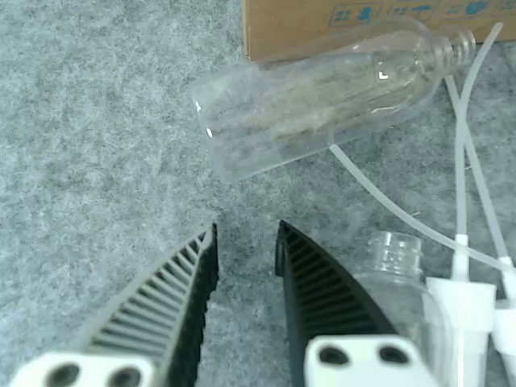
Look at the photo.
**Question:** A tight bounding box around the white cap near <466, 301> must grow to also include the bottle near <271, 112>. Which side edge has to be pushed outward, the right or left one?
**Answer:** Left

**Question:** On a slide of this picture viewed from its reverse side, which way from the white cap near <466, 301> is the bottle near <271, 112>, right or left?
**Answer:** Right

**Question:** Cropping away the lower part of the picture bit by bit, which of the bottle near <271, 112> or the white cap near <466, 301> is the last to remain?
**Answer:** The bottle

